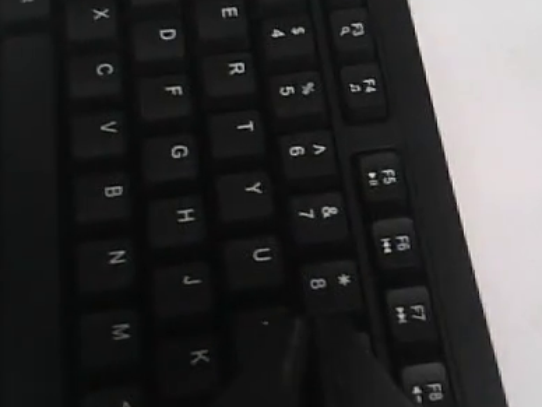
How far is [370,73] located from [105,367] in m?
0.11

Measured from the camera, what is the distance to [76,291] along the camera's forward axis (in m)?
0.18

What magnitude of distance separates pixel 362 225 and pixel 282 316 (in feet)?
0.11

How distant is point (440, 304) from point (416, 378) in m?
0.02

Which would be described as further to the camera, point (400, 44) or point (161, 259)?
point (400, 44)

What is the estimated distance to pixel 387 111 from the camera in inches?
7.78

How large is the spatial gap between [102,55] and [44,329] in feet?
0.26

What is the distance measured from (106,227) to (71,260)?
0.01m

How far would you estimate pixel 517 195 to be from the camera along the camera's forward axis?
0.20m

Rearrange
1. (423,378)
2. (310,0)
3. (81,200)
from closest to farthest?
(423,378)
(81,200)
(310,0)

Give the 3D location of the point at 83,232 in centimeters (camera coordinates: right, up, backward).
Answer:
(-5.0, -0.8, -18.7)

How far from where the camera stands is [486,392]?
0.558ft

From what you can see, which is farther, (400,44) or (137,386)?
(400,44)

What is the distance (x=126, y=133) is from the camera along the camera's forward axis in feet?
0.65

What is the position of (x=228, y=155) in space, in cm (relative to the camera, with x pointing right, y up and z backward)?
(-1.2, 1.3, -19.2)

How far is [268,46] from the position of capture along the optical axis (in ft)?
0.67

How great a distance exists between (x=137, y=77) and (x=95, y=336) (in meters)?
0.08

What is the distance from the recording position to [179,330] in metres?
0.18

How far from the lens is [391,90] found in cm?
20.1

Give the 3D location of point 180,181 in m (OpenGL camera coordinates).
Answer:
(-0.025, 0.006, -0.191)

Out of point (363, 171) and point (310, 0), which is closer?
point (363, 171)

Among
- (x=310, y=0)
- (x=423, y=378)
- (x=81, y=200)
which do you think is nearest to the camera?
(x=423, y=378)

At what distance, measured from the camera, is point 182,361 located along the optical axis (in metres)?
0.17
